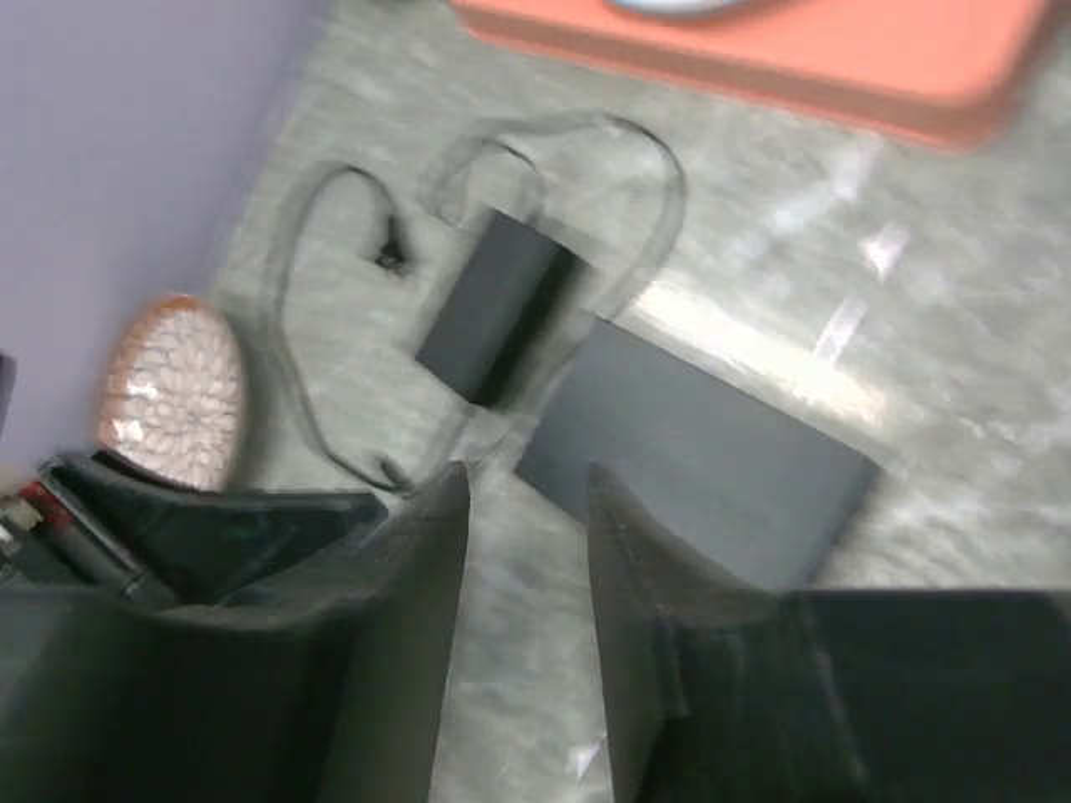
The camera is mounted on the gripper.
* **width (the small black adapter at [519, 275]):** 2.2 inches.
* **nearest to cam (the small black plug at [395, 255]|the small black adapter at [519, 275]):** The small black adapter.
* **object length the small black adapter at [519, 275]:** 4.0 inches.
